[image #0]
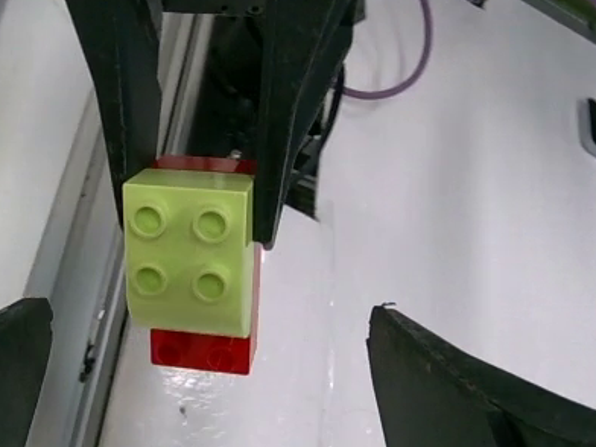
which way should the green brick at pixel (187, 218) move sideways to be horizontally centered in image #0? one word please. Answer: right
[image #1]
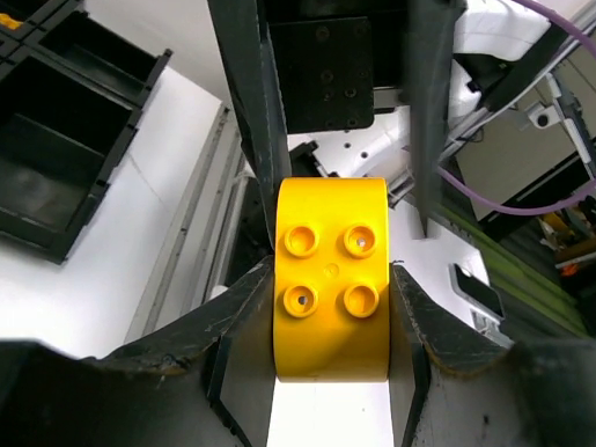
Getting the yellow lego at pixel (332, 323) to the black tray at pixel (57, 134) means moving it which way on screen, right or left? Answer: left
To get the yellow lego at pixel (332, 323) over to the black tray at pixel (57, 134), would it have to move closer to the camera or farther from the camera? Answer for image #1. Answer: farther
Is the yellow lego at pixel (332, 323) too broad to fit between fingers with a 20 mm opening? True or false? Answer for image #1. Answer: true
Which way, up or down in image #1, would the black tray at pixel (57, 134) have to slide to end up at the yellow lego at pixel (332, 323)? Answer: down
